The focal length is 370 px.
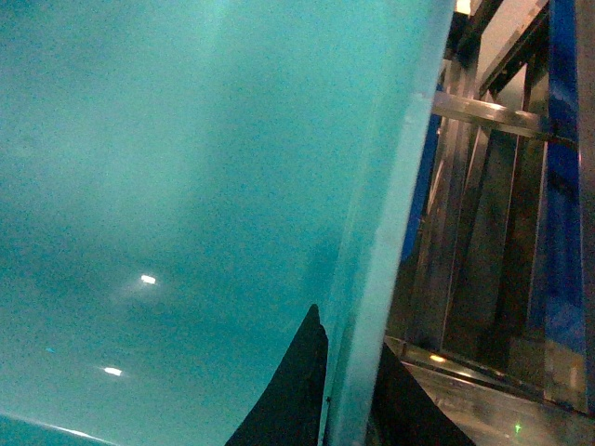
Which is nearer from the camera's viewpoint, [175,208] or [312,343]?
[312,343]

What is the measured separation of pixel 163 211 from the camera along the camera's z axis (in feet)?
0.55

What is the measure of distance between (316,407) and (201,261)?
0.347 feet

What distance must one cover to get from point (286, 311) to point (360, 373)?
85mm

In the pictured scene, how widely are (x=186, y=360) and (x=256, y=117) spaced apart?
112mm

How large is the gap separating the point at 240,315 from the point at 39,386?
0.09 m

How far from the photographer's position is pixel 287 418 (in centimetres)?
6.5

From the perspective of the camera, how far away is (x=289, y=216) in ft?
0.53

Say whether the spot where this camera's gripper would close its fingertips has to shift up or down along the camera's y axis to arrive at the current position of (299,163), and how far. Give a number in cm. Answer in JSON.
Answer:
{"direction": "up", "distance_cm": 5.3}

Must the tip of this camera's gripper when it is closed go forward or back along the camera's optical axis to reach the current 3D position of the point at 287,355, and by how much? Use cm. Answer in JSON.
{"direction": "back", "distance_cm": 2.2}

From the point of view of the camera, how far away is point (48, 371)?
6.06 inches

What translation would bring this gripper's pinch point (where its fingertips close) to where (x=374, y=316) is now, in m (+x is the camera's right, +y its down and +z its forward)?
(0.005, -0.006, -0.028)

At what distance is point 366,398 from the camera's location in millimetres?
74

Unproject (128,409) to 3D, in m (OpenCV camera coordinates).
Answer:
(-0.072, 0.073, 0.152)

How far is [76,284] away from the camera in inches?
6.48

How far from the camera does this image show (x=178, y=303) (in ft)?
0.54

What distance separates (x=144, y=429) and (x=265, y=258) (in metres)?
0.08

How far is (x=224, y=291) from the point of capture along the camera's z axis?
0.530 feet

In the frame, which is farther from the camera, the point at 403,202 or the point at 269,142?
the point at 269,142

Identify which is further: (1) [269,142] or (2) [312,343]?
(1) [269,142]

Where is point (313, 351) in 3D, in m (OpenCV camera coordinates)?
(0.002, 0.026, 0.080)

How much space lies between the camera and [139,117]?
17.4cm

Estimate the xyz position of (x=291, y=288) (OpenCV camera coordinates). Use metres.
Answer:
(-0.006, 0.024, 0.158)

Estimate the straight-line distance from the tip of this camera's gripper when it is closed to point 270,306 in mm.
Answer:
62

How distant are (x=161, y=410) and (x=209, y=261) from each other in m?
0.06
